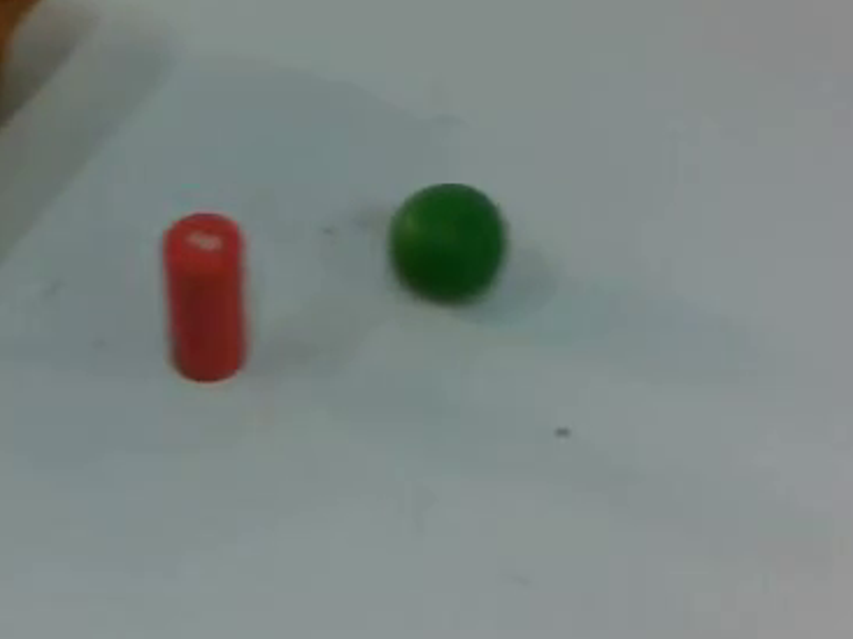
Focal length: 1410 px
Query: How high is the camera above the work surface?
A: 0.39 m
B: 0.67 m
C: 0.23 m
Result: A
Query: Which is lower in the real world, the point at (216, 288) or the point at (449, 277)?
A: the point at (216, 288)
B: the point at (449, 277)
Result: B
